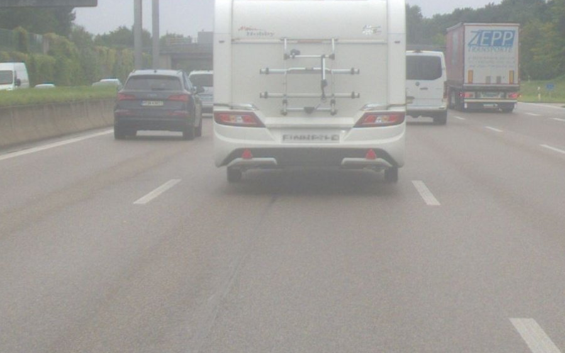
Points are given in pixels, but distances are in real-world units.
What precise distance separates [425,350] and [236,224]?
393 inches

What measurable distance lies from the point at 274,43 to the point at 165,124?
75.0ft

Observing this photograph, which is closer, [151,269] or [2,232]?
[151,269]

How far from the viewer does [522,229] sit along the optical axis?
2152cm

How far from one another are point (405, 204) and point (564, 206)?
190 centimetres

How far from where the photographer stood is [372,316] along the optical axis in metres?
13.9

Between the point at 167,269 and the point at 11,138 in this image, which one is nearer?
the point at 167,269

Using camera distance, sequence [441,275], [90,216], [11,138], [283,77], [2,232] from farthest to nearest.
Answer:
[11,138] → [283,77] → [90,216] → [2,232] → [441,275]

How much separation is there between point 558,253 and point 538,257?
59cm

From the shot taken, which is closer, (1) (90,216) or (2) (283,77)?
(1) (90,216)

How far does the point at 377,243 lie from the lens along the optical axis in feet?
64.0

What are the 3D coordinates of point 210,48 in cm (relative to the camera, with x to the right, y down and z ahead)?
(-86, -153, 2591)

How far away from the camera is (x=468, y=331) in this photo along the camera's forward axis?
12935 millimetres

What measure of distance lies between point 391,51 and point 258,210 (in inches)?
104

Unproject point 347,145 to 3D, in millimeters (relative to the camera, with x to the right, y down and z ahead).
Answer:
(782, -365, 25899)

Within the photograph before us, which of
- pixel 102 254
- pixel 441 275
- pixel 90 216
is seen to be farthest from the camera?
pixel 90 216

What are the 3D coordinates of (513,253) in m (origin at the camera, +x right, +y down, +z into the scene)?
(2.02, 0.67, 18.86)

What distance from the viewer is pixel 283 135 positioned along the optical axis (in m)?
25.9

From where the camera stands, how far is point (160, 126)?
48665 mm

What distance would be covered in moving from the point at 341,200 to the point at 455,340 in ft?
44.4

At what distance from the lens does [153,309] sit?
559 inches

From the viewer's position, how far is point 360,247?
19226 mm

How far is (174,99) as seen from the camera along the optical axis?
159 ft
